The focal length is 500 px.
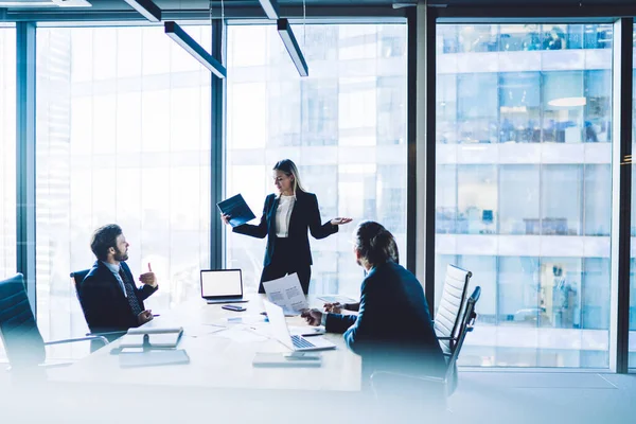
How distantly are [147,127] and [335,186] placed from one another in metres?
1.67

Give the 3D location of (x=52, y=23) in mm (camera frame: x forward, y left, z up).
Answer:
(4164, 2226, 1577)

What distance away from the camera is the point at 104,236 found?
2742 mm

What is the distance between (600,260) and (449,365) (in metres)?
2.56

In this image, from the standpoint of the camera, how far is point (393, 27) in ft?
13.4

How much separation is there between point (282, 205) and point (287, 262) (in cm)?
42

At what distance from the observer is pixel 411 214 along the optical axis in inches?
158

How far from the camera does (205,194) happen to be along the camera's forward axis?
13.7 ft

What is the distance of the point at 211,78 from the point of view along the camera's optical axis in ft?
13.4

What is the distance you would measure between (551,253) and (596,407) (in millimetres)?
1249

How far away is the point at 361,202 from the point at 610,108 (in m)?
2.11

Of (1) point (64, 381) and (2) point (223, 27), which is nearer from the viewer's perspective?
(1) point (64, 381)

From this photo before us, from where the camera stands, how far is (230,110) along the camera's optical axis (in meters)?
4.16

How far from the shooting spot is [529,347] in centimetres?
409

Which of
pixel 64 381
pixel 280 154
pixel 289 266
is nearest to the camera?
pixel 64 381

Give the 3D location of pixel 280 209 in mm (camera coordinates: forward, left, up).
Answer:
(3625, 275, 19)

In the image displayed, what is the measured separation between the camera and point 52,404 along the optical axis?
164cm

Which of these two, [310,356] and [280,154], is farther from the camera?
[280,154]

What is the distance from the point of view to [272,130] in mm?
4145

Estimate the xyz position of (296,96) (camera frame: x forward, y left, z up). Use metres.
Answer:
(4.14, 0.18, 0.96)

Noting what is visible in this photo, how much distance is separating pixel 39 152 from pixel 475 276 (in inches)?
152

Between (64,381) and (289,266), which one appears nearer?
(64,381)

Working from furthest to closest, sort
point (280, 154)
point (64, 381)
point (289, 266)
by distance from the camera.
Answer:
point (280, 154)
point (289, 266)
point (64, 381)
